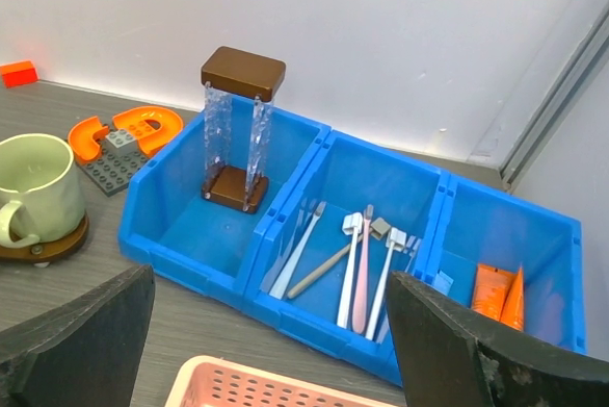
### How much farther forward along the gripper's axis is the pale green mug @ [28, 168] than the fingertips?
0.285 metres

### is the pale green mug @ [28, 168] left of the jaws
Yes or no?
yes

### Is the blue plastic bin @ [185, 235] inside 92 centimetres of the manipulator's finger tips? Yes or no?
yes

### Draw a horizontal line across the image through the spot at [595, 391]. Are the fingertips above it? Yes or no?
yes

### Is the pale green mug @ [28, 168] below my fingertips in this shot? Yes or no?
no

